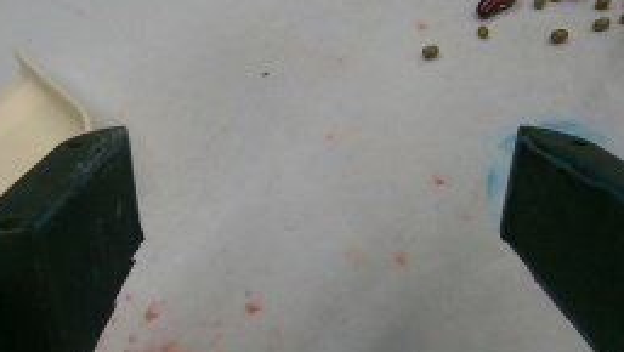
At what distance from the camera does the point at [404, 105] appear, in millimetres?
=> About 187 millimetres
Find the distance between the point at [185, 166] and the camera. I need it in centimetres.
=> About 19.3 centimetres
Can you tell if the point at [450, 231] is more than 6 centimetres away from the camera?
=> Yep
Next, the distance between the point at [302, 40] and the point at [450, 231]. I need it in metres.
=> About 0.105 metres
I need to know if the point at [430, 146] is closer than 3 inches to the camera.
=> Nope
